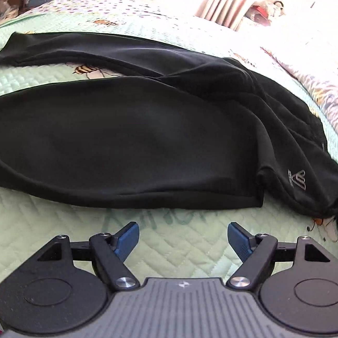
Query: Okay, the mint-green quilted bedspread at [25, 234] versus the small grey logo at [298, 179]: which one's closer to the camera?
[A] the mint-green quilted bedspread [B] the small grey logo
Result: A
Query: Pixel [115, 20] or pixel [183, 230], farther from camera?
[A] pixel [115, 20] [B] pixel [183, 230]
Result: A
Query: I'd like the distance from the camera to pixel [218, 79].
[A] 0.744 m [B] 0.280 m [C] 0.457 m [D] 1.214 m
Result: B
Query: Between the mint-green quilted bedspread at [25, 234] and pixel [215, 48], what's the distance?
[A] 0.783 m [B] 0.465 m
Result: A
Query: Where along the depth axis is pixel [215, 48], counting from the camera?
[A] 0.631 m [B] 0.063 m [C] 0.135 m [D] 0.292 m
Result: A
